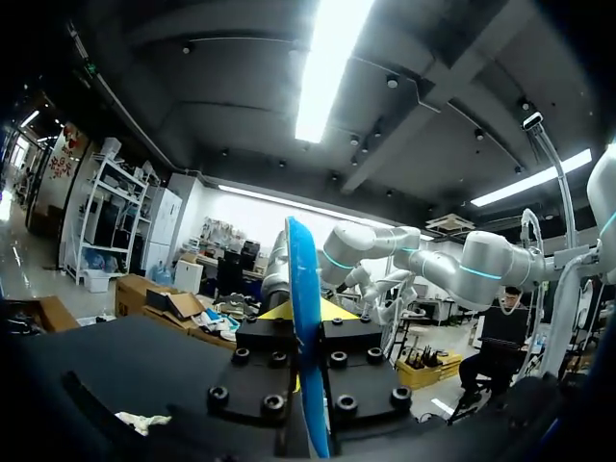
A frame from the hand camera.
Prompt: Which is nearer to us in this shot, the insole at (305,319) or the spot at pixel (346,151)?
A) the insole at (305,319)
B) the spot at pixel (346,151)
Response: A

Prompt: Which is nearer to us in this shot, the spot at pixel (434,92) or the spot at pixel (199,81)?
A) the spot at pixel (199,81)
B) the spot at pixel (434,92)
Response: B

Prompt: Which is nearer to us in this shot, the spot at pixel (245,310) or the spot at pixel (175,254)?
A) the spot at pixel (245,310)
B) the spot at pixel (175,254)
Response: A

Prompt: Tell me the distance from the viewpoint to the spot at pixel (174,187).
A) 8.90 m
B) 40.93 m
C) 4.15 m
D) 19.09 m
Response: C

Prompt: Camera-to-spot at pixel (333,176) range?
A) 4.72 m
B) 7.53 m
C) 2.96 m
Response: A

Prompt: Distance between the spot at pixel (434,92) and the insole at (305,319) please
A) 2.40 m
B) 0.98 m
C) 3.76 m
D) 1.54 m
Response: A

